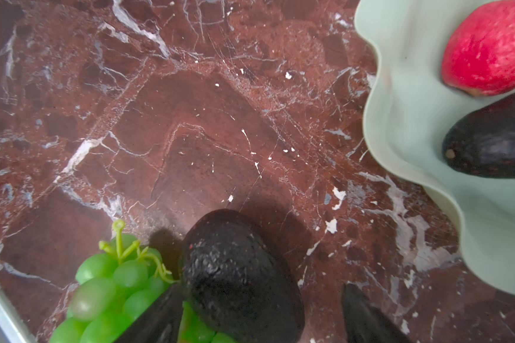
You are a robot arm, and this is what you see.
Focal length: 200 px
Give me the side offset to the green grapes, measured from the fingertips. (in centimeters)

left by 7.7 cm

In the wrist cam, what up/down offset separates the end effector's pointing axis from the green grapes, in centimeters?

down by 0.8 cm

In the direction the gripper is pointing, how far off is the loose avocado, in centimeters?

1.0 cm

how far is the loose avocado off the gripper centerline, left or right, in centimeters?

left by 0.8 cm

